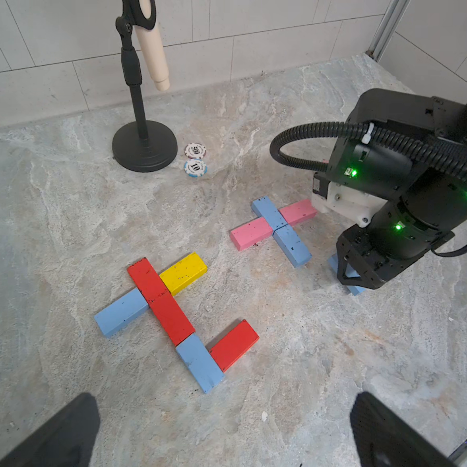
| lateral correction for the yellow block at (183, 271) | left |
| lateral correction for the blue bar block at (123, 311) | left |
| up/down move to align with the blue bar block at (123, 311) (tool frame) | 4.9 inches down |
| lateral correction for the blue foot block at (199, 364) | left |
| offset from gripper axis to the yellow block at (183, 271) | 2.3 inches left, then 4.1 inches down |
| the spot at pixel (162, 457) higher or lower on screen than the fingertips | lower |
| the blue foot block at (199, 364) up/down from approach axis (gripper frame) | 6.5 inches down |
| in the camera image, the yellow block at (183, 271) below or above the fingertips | above |
